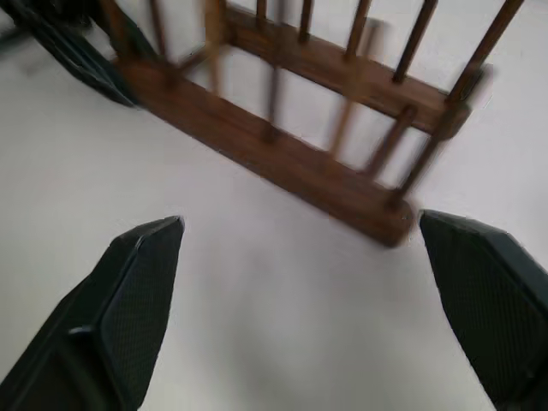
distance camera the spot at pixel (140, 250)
around 2.8 in
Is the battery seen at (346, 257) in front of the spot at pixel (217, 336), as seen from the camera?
not found
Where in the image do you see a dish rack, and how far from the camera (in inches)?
(291, 137), 8.0 in
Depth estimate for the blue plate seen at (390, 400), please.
not in this picture
